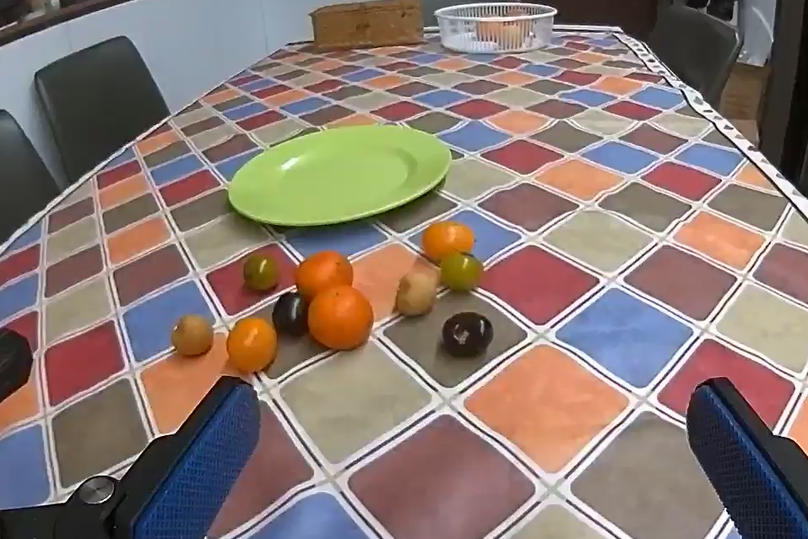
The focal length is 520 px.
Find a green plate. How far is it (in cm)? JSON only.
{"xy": [341, 174], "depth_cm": 51.0}
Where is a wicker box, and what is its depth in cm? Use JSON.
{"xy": [346, 25], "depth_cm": 109.2}
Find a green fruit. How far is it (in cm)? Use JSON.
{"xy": [458, 269], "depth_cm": 34.0}
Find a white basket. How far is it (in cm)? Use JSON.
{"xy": [491, 25], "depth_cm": 95.0}
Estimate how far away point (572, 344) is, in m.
0.303
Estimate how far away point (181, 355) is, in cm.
29.6
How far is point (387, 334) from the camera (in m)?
0.316
